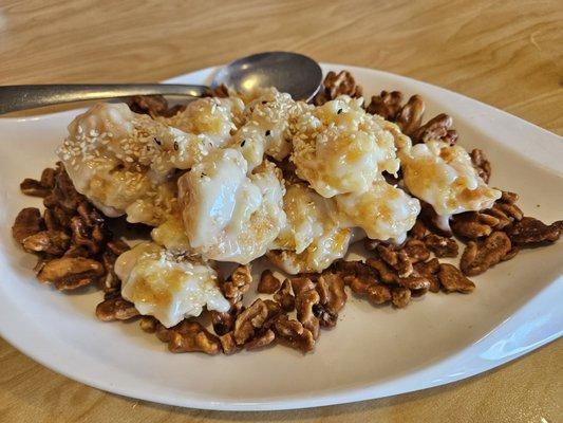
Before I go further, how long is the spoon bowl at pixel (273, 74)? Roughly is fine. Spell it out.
six centimetres
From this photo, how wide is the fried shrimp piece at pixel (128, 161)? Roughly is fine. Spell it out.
five centimetres
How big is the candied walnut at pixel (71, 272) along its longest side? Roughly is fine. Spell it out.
three centimetres
